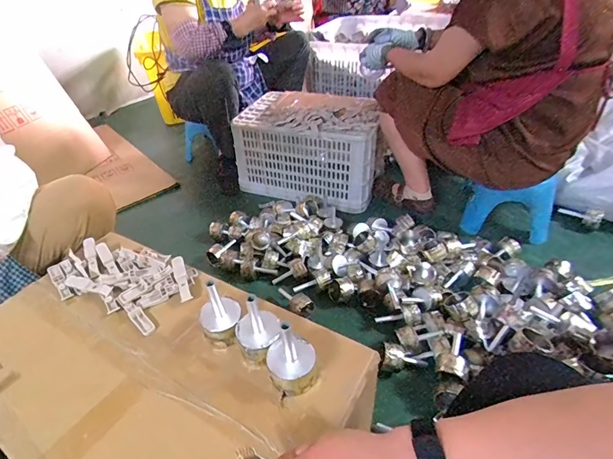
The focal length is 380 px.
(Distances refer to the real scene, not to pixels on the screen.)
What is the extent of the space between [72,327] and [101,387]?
0.142 m

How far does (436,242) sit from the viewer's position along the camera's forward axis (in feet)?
3.786

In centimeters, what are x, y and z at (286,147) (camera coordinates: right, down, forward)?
(-7.7, -30.3, 140.8)

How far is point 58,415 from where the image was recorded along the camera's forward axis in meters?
0.471

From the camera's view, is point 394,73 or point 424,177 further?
point 424,177

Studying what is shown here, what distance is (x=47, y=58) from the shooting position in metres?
2.166

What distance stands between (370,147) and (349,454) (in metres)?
1.108

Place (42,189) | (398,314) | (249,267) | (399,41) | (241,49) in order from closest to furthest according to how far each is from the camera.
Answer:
(42,189) < (398,314) < (249,267) < (399,41) < (241,49)

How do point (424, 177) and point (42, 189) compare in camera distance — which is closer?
point (42, 189)

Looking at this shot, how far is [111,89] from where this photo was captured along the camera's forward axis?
2.382m

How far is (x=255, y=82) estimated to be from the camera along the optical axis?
5.723 feet

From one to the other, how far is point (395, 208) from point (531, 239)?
0.441 m

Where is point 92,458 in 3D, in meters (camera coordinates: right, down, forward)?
(-0.255, 0.273, 0.428)

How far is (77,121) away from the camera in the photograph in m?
1.748

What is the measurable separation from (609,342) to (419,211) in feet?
2.316

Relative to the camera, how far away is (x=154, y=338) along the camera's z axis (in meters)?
0.562

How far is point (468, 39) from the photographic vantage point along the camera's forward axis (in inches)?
40.01

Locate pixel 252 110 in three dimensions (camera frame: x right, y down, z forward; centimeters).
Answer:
(-22.4, -48.4, 153.1)

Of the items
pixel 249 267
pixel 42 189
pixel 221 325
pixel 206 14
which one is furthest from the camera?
pixel 206 14

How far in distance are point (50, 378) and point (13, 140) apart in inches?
59.72

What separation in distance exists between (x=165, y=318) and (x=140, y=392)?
0.399ft

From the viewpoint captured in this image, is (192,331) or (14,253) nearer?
(192,331)

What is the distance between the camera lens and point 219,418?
46.5cm
